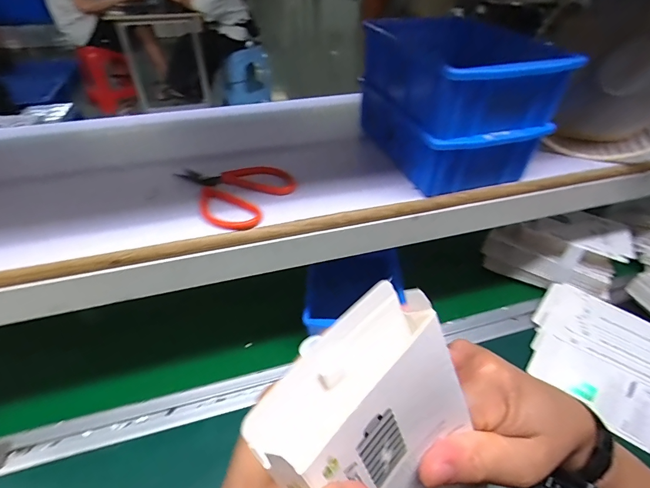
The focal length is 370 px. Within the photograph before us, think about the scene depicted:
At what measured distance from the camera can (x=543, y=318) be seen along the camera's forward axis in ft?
1.71

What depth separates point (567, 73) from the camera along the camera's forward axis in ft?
1.02

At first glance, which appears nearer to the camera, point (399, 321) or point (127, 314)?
point (399, 321)

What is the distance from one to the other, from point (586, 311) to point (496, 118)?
343mm

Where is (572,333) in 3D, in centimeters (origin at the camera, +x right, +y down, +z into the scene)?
(32.5, 11.7, 48.6)

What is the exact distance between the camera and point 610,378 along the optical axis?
44.9 centimetres

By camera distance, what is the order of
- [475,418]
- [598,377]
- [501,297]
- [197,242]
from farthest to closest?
1. [501,297]
2. [598,377]
3. [197,242]
4. [475,418]

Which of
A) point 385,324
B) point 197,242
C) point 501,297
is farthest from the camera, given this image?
point 501,297

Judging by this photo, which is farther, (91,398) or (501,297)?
(501,297)

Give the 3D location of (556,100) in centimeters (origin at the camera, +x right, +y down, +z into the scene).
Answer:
(20.9, -13.0, 33.5)

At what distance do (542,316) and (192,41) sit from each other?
8.369 feet

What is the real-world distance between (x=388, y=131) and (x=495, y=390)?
0.984ft

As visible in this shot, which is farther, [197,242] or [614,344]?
[614,344]

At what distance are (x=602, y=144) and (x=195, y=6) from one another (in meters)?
2.41

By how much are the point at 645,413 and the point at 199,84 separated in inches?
109.22

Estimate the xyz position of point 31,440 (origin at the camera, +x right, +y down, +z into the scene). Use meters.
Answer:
(-0.324, 0.217, 0.409)

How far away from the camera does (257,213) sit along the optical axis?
0.34 meters

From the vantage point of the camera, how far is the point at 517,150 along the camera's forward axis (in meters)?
0.35

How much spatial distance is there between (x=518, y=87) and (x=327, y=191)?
0.703 feet

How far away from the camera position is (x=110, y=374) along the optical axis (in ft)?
1.67

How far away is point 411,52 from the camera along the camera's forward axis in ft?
1.14

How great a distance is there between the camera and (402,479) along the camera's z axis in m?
0.16

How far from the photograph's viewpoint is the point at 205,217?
0.34m
